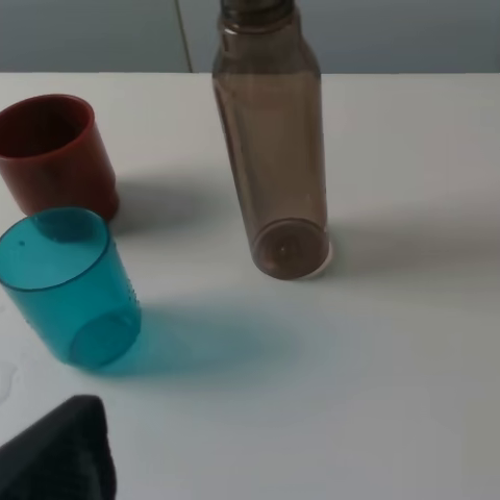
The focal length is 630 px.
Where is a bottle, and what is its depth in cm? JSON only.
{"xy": [266, 77], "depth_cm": 29.6}
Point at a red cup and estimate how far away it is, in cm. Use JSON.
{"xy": [55, 166], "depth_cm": 40.1}
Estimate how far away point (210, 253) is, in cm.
43.1
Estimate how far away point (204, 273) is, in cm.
42.0
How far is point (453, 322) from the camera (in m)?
0.390
